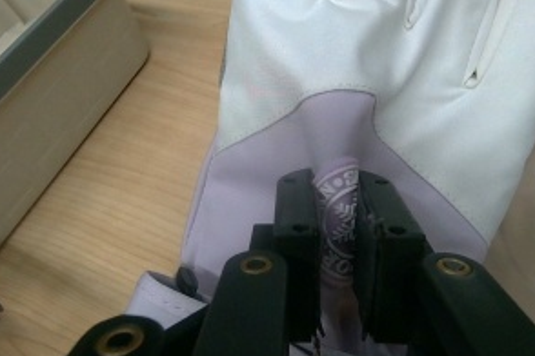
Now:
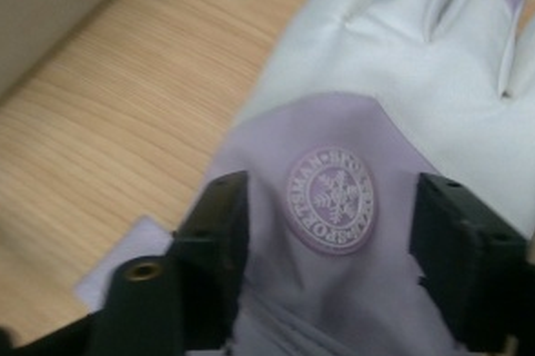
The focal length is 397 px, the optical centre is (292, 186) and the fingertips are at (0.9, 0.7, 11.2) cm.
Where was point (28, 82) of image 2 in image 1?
[72, 161]
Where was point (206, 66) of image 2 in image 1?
[208, 131]
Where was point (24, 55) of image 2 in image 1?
[68, 141]
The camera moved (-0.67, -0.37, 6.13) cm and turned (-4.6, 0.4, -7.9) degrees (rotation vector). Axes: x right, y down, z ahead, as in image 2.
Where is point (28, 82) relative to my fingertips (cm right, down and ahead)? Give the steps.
In image 1: (72, 161)
Lens distortion: small
With the camera's turn undone = (72, 161) rotated by (4.6, -0.4, 7.9) degrees = (74, 98)
Disparity in x = 74 − 28 = 46 px
Pixels from centre = 74 − 292 = -218 px
Depth = (focal length × move right − pixels from centre × move ahead) ÷ disparity = (397 × (-0.67) − (-218) × 6.13) ÷ 46 = (-265.99 − (-1336.34)) ÷ 46 = 1070.35 ÷ 46 = 23.3 cm
Right of the camera ≈ -15.7 cm
Down from the camera ≈ -6.2 cm
Offset = (right, down, depth) − fingertips = (-15.7, -6.2, 23.3) − (0.9, 0.7, 11.2) = (-16.6, -6.9, 12.1) cm
Is that point where the fingertips would close? no
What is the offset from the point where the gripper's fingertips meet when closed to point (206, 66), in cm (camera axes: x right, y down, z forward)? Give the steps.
In image 1: (208, 131)
Lens distortion: small
With the camera's turn undone = (208, 131) rotated by (4.6, -0.4, 7.9) degrees = (214, 87)
Disparity in y = 87 − 66 = 21 px
Pixels from centre = 87 − 186 = -99 px
Depth = (focal length × move down − pixels from centre × move ahead) ÷ disparity = (397 × (-0.37) − (-99) × 6.13) ÷ 21 = (-146.89 − (-606.87)) ÷ 21 = 459.98 ÷ 21 = 21.9 cm
Right of the camera = (x − centre x) × depth ÷ focal length = (206 − 292) × 21.9 ÷ 397 = -4.7 cm
Down from the camera = (y − centre y) × depth ÷ focal length = (66 − 186) × 21.9 ÷ 397 = -6.6 cm
Offset = (right, down, depth) − fingertips = (-4.7, -6.6, 21.9) − (0.9, 0.7, 11.2) = (-5.6, -7.3, 10.7) cm
Is that point where the fingertips would close? no
